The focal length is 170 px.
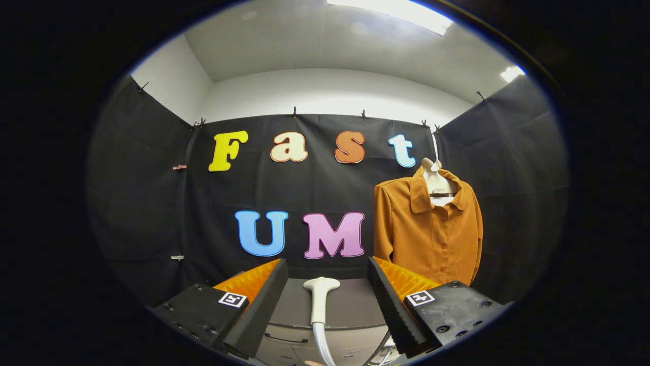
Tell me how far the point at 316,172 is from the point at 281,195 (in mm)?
257

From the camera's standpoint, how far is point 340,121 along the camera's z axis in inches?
41.89

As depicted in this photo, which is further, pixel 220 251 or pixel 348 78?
pixel 348 78

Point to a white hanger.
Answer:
(434, 175)

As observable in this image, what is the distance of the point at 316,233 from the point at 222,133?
1018mm

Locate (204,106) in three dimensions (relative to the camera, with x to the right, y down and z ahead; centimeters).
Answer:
(-119.6, -91.9, 105.0)

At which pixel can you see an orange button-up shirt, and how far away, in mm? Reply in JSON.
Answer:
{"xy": [429, 229], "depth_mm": 406}

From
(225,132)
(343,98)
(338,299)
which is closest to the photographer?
(338,299)

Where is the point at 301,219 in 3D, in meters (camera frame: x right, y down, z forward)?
(-0.153, 0.190, 0.908)

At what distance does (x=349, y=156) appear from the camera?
1.01 metres

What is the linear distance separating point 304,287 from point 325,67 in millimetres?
2033

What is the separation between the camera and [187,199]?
83.0 centimetres

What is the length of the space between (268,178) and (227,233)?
46.3 centimetres

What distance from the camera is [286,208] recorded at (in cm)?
91.3

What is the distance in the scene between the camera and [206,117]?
1.01 m

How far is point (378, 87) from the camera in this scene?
1.25 meters

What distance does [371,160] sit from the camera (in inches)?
40.29

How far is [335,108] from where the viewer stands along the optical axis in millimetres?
1124

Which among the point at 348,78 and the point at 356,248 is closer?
the point at 356,248
